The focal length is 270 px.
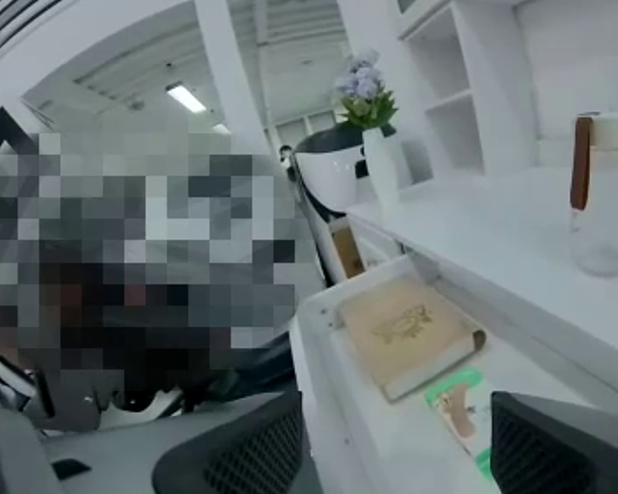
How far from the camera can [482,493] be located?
0.503ft

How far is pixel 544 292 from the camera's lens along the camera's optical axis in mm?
186

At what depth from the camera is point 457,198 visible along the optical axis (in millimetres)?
559

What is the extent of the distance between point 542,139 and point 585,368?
72.7cm

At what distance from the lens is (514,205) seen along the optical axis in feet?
1.31

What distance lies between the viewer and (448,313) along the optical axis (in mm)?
340

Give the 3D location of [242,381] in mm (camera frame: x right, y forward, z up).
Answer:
(-388, 1415, -704)

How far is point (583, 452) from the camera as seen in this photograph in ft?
0.08

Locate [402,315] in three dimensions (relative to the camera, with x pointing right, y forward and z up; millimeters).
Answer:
(137, 383, -105)

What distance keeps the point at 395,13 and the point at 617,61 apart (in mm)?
676

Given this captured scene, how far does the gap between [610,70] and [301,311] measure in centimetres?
88.3

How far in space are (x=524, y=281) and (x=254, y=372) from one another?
1340mm

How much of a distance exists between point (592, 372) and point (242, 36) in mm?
3445

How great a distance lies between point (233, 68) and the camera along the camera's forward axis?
174.6cm

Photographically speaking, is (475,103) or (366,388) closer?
(366,388)

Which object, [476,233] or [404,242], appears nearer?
[476,233]

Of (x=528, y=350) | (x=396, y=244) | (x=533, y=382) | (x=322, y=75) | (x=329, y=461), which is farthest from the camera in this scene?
(x=322, y=75)

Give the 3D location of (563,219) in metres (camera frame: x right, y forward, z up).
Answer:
(0.373, 0.283, 0.049)

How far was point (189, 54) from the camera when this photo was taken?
104.73 inches

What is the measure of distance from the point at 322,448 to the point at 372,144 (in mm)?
667

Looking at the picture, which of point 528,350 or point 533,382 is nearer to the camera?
point 533,382

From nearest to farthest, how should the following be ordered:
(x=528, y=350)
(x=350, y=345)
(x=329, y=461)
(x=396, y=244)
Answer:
(x=329, y=461)
(x=528, y=350)
(x=350, y=345)
(x=396, y=244)

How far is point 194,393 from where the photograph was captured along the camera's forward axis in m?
1.28
